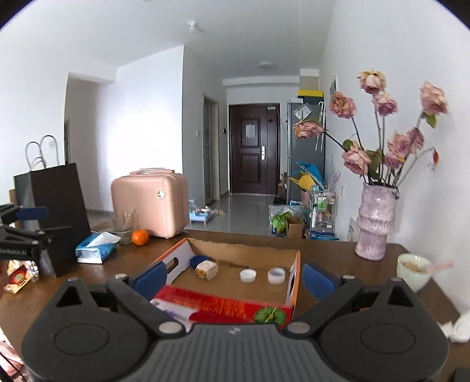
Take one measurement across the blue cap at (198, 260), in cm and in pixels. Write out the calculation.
Physical size ≈ 5.6 cm
Opposite edges: (189, 265), (207, 256)
Size in the image = √((207 - 189)² + (265 - 256)²) = 20 px
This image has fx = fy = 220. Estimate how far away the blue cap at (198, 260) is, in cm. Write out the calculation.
Depth = focal length × physical size / size in the image = 220 × 5.6 / 20 = 61.6 cm
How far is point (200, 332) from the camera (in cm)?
5.4
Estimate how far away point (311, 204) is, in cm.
221.9
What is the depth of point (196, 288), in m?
0.499
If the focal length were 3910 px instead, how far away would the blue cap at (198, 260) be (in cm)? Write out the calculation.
Depth = focal length × physical size / size in the image = 3910 × 5.6 / 20 = 1094.8 cm
